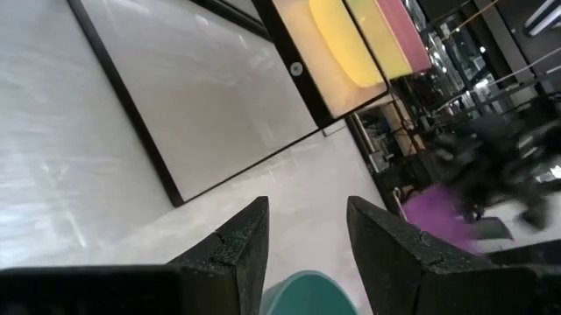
I want the one farther from the camera, pixel 376,220 or pixel 459,96. Answer: pixel 459,96
For the log: distance between pixel 459,96 and pixel 194,230? Answer in inches. Answer: 143 in
Pixel 91,68 — depth? Answer in inches. Answer: 8 in
Compute the depth of pixel 31,174 in camera coordinates. Answer in inches. Answer: 6 in
How far from the camera would you say pixel 194,230 is? Answer in inches. Answer: 9 in
Pixel 239,75 is how far from the camera? Answer in inches. Answer: 16 in
I'd like to know the distance between pixel 376,220 and pixel 239,75. Answer in inches. Answer: 14 in
